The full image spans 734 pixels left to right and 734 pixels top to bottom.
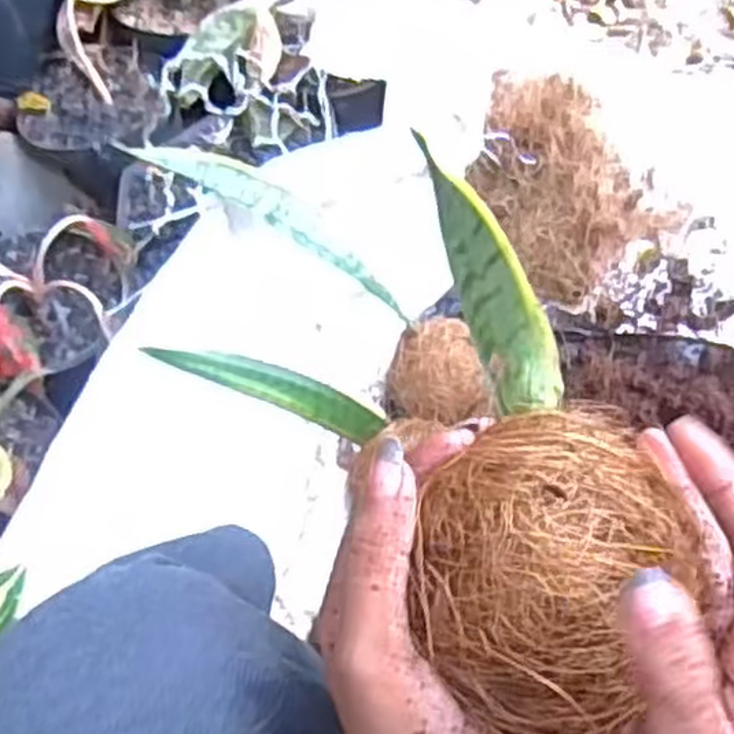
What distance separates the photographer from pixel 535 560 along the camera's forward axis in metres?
0.25

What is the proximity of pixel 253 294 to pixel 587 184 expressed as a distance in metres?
0.34

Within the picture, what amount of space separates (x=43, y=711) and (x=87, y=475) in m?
0.41

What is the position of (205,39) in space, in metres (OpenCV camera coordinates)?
(-0.136, -0.295, 0.908)

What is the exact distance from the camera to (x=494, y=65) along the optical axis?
958 millimetres

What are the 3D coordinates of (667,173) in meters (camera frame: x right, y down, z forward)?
(0.321, -0.205, 0.959)

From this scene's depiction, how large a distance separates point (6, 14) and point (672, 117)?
25.91 inches

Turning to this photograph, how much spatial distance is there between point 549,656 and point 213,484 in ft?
1.70

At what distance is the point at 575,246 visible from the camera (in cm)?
90.4

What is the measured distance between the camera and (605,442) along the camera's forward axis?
0.914 ft

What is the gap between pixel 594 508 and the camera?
0.26 metres

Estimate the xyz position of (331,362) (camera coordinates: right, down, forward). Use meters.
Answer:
(-0.024, -0.002, 0.831)

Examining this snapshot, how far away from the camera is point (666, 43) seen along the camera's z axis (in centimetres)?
106.8

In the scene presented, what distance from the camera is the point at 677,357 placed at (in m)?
0.84

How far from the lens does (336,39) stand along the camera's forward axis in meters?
0.86

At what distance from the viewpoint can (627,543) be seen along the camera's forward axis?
257 millimetres

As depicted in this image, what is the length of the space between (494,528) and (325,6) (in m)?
0.70
